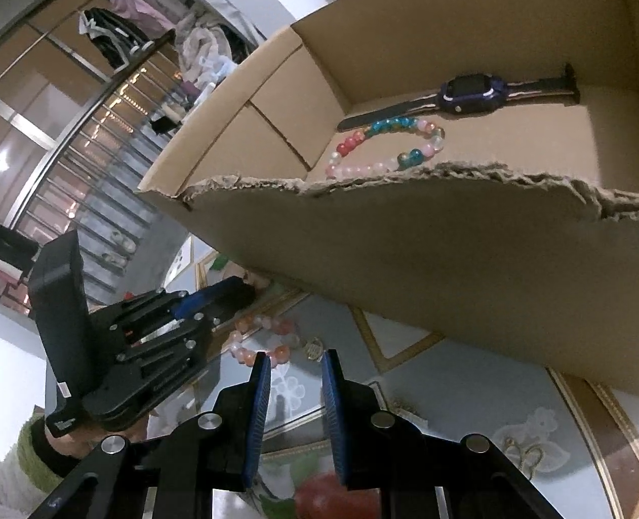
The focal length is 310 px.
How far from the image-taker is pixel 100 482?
4.3 centimetres

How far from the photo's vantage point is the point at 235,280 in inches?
8.13

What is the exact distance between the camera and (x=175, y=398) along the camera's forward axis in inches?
7.96

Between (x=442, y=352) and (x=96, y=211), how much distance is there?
8.380ft

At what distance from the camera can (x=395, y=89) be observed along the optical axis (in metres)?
0.254

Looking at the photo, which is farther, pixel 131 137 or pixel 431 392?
pixel 131 137

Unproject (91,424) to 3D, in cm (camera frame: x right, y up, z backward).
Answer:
(-12.4, -8.8, -11.8)

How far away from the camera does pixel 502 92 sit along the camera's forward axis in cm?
16.7

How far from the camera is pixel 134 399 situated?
0.410ft

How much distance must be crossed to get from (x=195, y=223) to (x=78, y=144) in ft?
8.257

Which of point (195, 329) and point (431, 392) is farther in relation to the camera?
point (195, 329)

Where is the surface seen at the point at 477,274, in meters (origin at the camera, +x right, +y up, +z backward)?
(0.039, -0.003, -0.070)

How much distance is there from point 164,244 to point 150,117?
1232 millimetres

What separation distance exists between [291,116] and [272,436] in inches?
8.96

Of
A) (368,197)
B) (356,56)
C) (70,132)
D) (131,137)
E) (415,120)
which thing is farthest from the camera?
(131,137)

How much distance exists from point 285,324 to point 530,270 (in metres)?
0.144

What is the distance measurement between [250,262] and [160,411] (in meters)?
0.147

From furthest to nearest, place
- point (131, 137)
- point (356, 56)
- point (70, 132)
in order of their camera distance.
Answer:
point (131, 137) → point (70, 132) → point (356, 56)

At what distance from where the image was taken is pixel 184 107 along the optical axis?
1558 mm

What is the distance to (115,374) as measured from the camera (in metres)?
0.134

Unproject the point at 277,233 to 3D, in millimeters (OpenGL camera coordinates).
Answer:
(-16, 10, -116)

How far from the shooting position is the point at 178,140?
16.9cm

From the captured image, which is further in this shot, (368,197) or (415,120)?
(415,120)
